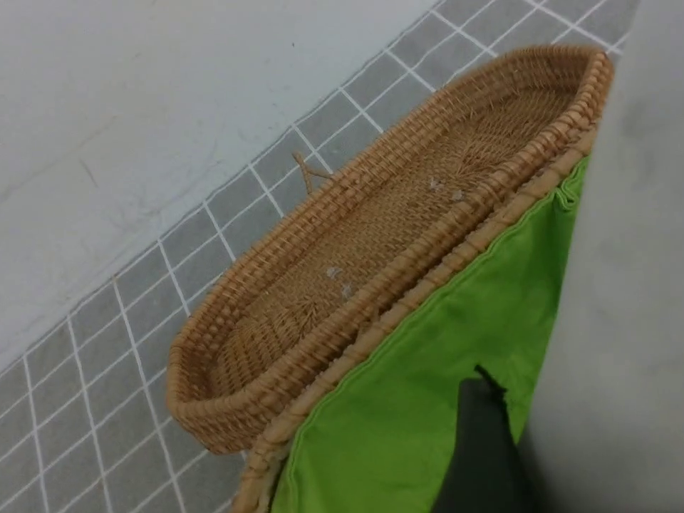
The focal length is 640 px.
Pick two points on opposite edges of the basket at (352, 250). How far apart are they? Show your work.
True size ≈ 26.3 cm
Edge pixels: (175, 418), (569, 47)
Size in the image = sqrt((569 - 175)^2 + (418 - 47)^2) = 541 px
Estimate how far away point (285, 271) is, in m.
0.417
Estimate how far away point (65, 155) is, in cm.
46.1
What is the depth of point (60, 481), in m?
0.438
